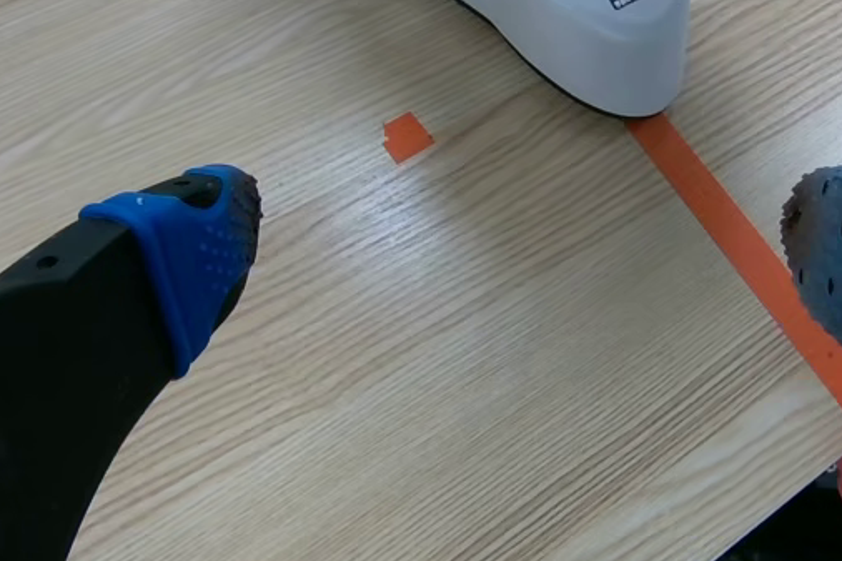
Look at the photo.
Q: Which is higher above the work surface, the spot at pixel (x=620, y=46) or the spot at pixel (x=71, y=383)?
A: the spot at pixel (x=71, y=383)
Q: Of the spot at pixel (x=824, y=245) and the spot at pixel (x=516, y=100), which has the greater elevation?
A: the spot at pixel (x=824, y=245)
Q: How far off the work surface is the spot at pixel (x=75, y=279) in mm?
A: 183 millimetres
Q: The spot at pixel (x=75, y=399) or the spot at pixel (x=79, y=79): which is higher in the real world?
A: the spot at pixel (x=75, y=399)
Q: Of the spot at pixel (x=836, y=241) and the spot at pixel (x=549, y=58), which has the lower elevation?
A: the spot at pixel (x=549, y=58)
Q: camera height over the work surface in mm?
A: 257 millimetres
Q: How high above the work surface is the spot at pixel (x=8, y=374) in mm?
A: 187 millimetres
